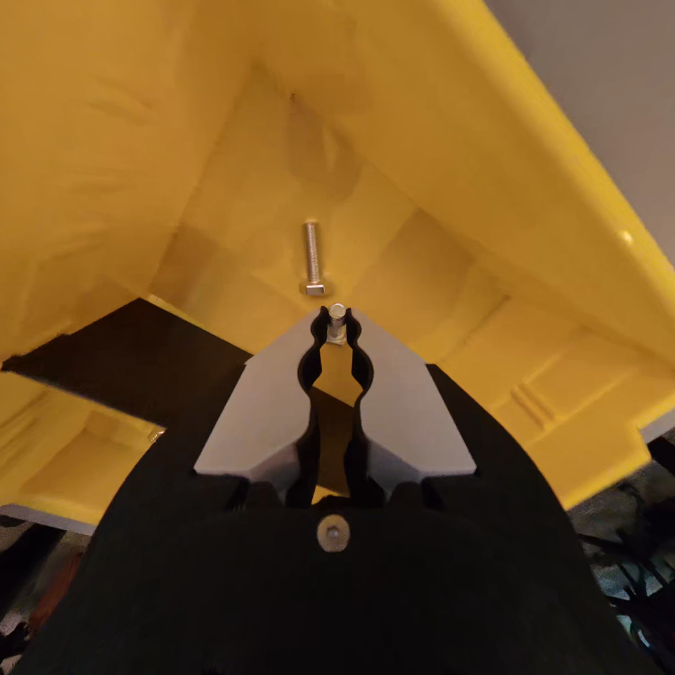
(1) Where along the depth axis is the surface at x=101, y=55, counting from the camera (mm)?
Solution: 67
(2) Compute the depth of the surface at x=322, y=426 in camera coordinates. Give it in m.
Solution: 0.176
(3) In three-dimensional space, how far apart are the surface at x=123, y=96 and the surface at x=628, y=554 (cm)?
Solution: 251.8
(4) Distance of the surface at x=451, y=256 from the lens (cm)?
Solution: 16.7
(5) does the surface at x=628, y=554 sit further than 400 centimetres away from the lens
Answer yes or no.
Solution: No.
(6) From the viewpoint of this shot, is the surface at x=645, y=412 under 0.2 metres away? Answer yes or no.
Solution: Yes.
